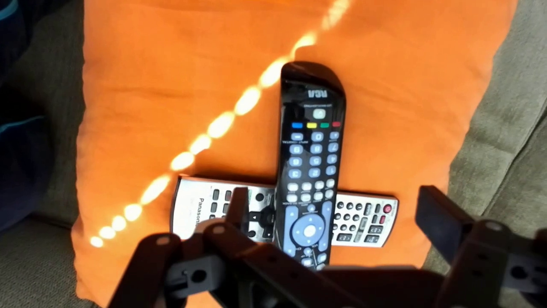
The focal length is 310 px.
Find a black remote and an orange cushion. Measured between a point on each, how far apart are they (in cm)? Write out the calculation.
Black remote: pixel (312, 90), depth ≈ 19.4 cm
Orange cushion: pixel (179, 54), depth ≈ 21.3 cm
Offset in the image plane ≈ 9.2 cm
Depth offset = 21.3 - 19.4 = 1.9 cm
Distance = √(offset in the image plane² + depth offset²) = √(9.2² + 1.9²) = 9.4 cm
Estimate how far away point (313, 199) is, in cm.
20.0
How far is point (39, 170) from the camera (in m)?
0.377
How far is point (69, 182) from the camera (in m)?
0.430
